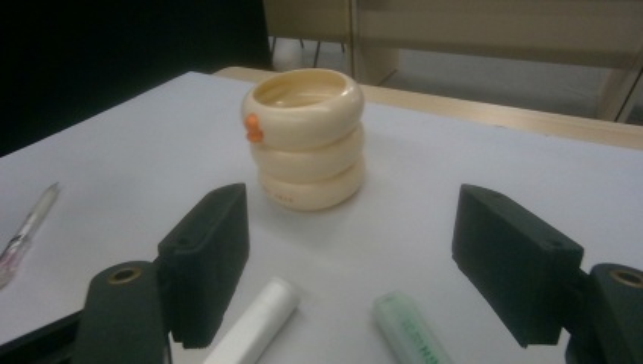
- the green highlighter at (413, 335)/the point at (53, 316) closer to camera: The green highlighter at (413, 335).
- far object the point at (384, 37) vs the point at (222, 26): The point at (384, 37).
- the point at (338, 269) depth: 24.5 cm.
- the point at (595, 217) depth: 25.8 cm.
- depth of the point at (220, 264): 7.7 cm.
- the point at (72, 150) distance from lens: 43.1 cm.
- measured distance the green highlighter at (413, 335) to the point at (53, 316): 25.2 cm.
